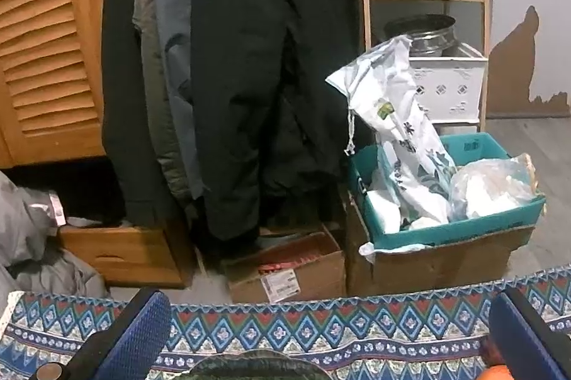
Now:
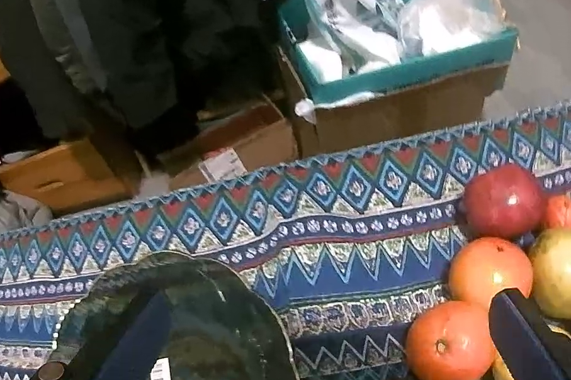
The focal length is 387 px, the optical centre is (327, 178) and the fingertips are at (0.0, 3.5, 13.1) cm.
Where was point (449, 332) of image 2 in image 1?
out of view
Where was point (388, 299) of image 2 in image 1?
out of view
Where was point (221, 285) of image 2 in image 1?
out of view
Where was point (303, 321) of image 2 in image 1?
out of view
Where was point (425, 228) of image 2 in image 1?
[457, 356]
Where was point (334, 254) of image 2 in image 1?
[392, 368]
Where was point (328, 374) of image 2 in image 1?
out of view
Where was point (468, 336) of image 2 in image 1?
out of view
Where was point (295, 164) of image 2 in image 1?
[367, 299]
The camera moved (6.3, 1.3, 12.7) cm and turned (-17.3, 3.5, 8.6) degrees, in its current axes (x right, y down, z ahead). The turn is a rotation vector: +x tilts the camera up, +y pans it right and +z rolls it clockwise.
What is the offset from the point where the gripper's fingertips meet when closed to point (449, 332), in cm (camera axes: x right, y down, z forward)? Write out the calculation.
Match in image 1: out of view, so can't triangulate
Depth by eye: about 22.5 cm
Right of the camera: about 7.8 cm
Down from the camera: about 9.9 cm
Offset = (right, down, depth) - fingertips = (7.8, 9.9, 22.5) - (0.0, 3.5, 13.1) = (7.8, 6.4, 9.4) cm
Would the fingertips close on that exact spot? no
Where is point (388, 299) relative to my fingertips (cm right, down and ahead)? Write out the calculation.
Match in image 1: out of view, so can't triangulate
Depth by eye: about 29.3 cm
Right of the camera: about 4.8 cm
Down from the camera: about 9.6 cm
Offset = (right, down, depth) - fingertips = (4.8, 9.6, 29.3) - (0.0, 3.5, 13.1) = (4.8, 6.1, 16.2) cm
Would the fingertips close on that exact spot? no
